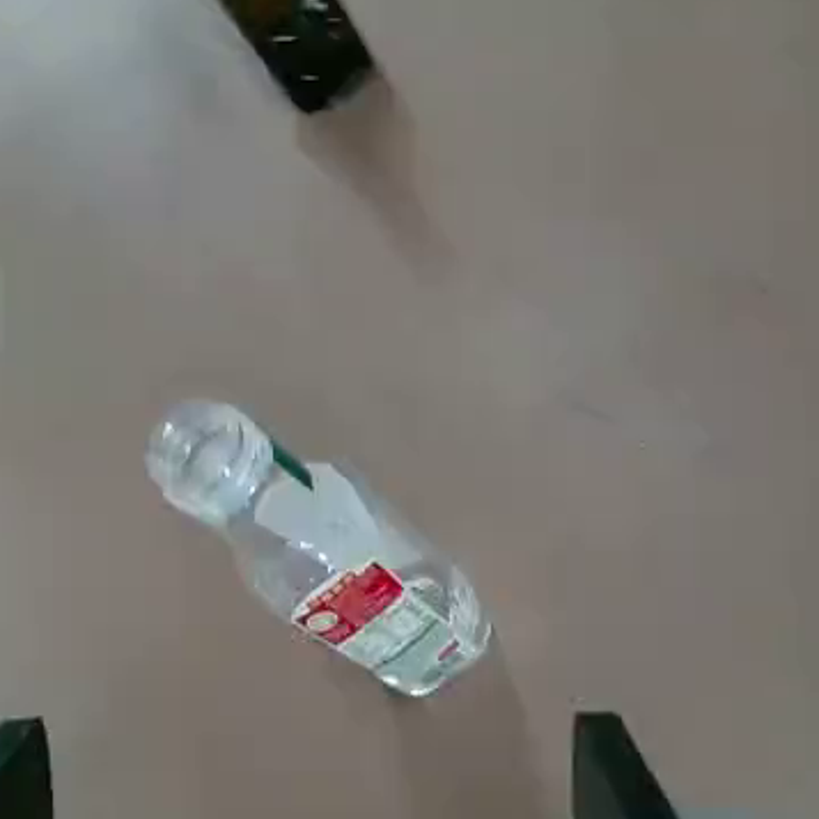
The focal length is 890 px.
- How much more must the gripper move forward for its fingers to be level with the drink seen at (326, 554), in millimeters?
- approx. 194 millimeters
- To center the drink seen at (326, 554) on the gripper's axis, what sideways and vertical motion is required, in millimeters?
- left 8 millimeters, then down 26 millimeters
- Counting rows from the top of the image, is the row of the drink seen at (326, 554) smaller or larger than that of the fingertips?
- smaller
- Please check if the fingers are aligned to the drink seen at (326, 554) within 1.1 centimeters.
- no
